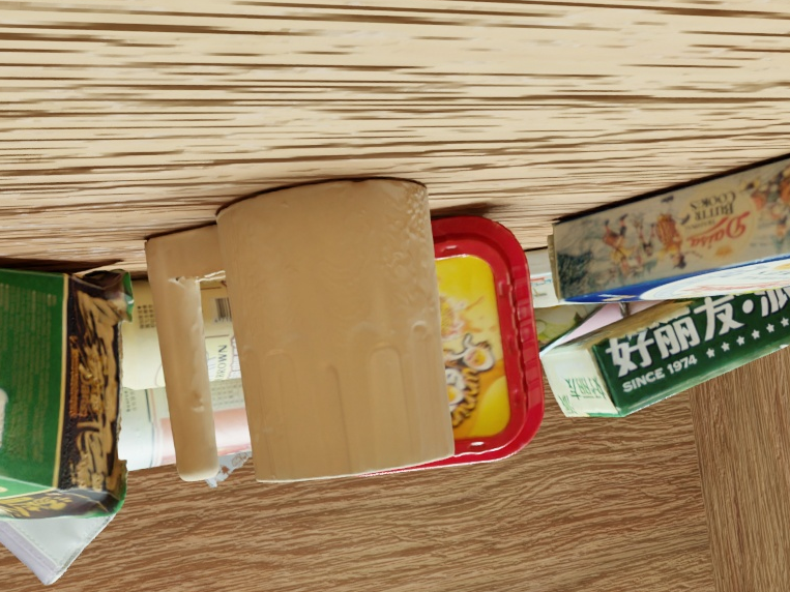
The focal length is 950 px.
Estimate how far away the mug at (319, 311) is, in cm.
37.7
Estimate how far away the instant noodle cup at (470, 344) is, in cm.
48.2
